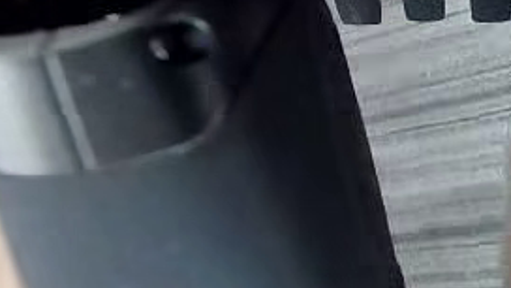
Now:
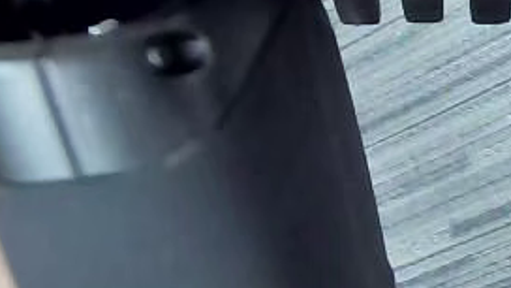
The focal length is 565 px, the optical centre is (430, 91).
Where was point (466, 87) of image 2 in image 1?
[380, 125]
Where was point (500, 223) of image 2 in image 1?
hidden
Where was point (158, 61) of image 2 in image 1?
on the gripper
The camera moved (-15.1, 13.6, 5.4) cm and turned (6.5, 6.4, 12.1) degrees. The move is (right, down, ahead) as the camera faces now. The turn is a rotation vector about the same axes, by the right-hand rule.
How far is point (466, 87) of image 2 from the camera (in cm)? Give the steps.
In image 1: (380, 125)
Lens distortion: small
Corrected for the turn = (380, 125) rotated by (-6.5, -6.4, -12.1) degrees = (330, 208)
Parallax in x = 330 - 466 = -136 px
Pixels from centre = 330 - 430 = -100 px
Depth = (focal length * move right - pixels from centre * move ahead) / parallax = (565 * (-15.1) - (-100) * 5.4) / (-136) = (-8531.5 - (-540)) / (-136) = -7991.5 / (-136) = 58.8 cm
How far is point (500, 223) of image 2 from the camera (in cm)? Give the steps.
In image 1: hidden, so can't triangulate
Depth ≈ 57.2 cm
